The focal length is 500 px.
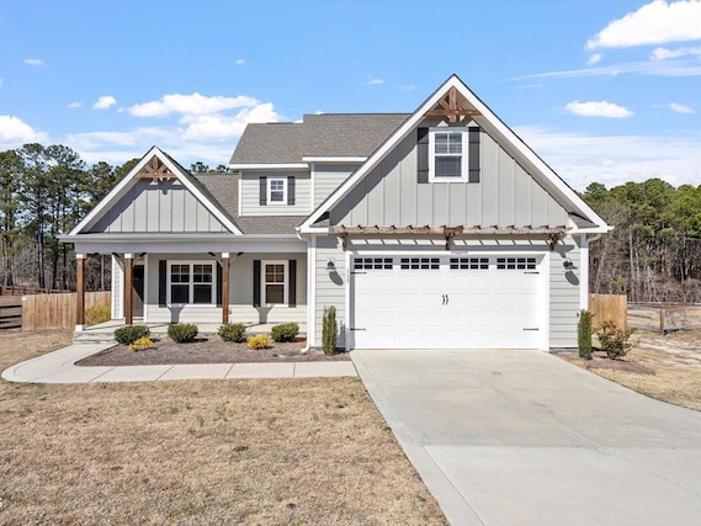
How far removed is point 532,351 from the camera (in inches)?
501

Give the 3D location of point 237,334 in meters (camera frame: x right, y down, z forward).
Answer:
(-3.22, 2.03, 14.21)

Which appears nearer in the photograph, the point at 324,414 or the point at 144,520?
the point at 144,520

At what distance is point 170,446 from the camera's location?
6109mm

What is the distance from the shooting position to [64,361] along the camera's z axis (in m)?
12.0

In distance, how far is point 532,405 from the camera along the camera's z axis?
26.5 ft

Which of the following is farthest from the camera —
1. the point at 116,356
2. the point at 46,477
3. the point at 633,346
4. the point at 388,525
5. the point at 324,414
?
the point at 633,346

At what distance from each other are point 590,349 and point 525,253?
9.23 ft

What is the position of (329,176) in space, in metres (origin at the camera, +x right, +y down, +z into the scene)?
(-0.75, -3.08, 17.82)

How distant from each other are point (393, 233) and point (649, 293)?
114 ft

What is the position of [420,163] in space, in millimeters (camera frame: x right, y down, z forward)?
(1792, -2547, 12727)

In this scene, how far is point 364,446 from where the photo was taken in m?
6.08

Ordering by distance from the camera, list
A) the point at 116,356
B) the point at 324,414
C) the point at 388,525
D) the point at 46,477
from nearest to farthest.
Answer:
the point at 388,525
the point at 46,477
the point at 324,414
the point at 116,356

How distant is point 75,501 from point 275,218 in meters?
14.0

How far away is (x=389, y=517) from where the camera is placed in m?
4.32

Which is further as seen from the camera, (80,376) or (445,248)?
(445,248)

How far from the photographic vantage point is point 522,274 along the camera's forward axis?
12962 mm

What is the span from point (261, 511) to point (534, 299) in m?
10.3

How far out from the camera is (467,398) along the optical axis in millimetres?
8429

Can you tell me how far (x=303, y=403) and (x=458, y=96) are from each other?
8505 mm

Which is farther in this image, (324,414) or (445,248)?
(445,248)

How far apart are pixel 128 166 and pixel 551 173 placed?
150 feet

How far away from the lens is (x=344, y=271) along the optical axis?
12744 millimetres
